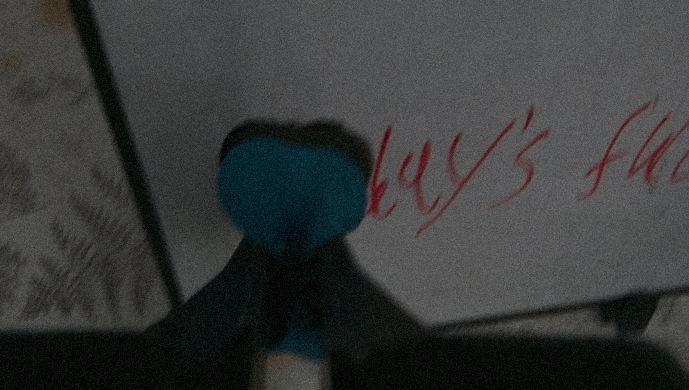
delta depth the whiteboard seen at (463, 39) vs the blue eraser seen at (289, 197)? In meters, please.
~0.041 m
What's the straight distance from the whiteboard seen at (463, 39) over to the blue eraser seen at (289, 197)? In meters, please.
~0.080 m
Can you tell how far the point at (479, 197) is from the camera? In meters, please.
~0.206 m
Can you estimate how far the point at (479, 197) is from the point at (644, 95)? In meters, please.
~0.068 m
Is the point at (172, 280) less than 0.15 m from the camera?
nope
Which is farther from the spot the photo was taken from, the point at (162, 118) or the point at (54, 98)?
the point at (54, 98)
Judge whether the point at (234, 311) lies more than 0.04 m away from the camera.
yep
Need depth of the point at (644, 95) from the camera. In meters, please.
~0.186 m
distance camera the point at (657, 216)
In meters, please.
~0.235 m
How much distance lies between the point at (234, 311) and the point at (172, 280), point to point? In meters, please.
~0.134 m
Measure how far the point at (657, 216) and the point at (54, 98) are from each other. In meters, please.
~0.322 m
